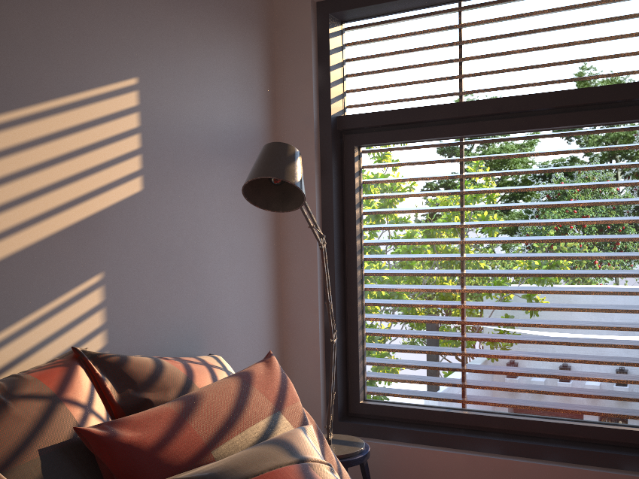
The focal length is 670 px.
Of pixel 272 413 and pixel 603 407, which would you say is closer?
pixel 272 413

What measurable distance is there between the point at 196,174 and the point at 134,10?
594 mm

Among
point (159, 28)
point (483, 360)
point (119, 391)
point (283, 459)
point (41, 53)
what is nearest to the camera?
point (283, 459)

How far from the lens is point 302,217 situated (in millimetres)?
3018

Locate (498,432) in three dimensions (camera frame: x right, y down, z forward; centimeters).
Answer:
(76, 82, 276)

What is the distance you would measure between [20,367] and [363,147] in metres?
1.77

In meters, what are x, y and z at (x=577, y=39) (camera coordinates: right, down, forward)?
(1.00, -0.77, 2.63)

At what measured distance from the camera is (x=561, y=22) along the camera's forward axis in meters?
2.65

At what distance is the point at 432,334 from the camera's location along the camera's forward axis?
2914mm

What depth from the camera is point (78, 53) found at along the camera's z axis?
2.08 meters

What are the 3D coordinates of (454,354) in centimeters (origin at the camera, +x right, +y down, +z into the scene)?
(59, 50, 287)

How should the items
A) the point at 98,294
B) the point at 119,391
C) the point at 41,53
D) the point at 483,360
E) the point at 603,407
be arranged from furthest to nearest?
the point at 483,360, the point at 603,407, the point at 98,294, the point at 41,53, the point at 119,391

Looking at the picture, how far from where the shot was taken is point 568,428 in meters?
2.60

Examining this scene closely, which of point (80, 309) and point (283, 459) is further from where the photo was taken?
point (80, 309)

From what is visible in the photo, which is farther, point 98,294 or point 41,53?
point 98,294

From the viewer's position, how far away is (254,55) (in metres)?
2.92

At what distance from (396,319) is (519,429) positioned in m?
0.71

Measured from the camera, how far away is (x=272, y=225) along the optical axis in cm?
301

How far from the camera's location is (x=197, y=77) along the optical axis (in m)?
2.58

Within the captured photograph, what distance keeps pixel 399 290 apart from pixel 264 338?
2.10 ft

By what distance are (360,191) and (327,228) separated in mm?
237

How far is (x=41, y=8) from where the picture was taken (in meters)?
1.97

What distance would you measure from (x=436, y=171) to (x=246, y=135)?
2.70 feet
